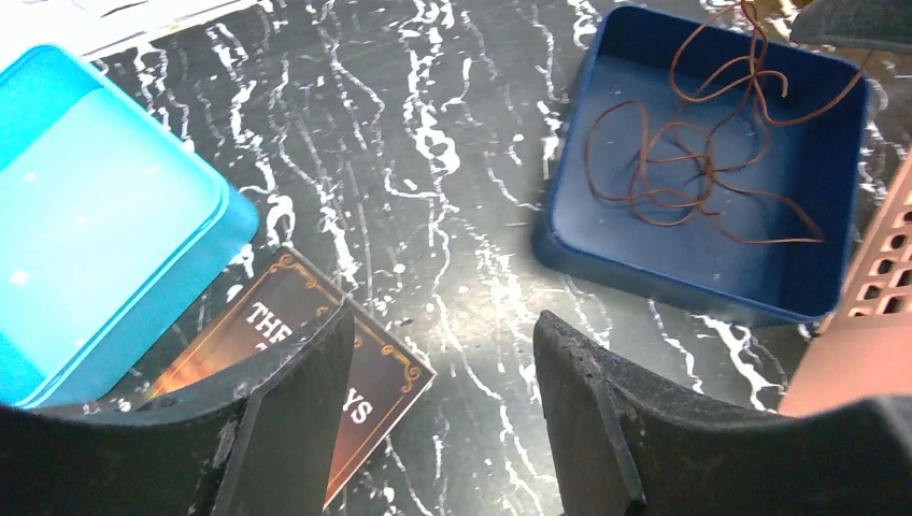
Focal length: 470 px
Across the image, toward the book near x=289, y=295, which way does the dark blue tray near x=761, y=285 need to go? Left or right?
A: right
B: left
B
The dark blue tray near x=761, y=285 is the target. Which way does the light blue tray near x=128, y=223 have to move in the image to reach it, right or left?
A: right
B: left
A
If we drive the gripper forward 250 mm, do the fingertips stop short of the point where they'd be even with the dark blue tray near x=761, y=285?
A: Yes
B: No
B
